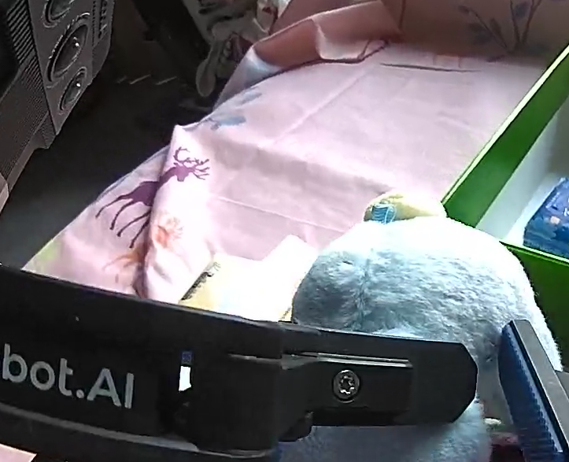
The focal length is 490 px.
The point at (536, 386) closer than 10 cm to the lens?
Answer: Yep.
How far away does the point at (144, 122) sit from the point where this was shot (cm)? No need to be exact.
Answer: 173 cm.
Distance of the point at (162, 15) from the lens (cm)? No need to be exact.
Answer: 119 cm.
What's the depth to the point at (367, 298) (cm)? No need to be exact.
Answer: 11 cm.
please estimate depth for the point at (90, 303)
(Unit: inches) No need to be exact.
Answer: 2 in.
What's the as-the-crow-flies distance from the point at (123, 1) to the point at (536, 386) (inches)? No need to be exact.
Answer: 83 in.
